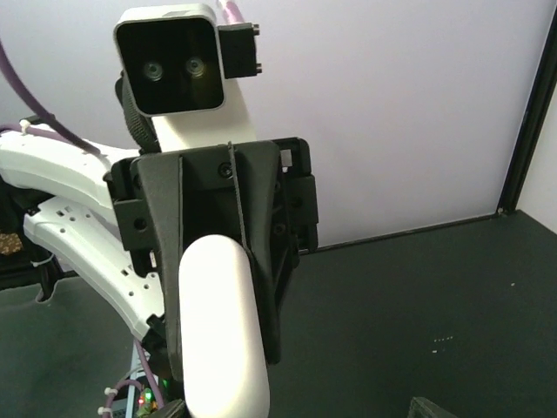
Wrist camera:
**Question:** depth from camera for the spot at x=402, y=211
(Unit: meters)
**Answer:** Roughly 0.841 meters from the viewpoint.

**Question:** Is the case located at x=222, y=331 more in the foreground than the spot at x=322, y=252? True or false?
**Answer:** True.

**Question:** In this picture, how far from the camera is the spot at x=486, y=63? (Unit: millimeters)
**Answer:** Estimated at 708 millimeters.

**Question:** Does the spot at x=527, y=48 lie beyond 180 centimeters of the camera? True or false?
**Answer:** False.

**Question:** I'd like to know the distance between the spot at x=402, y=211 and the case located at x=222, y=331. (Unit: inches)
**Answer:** Roughly 31.1 inches.

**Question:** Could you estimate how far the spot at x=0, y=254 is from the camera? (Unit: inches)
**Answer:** 31.5 inches from the camera.

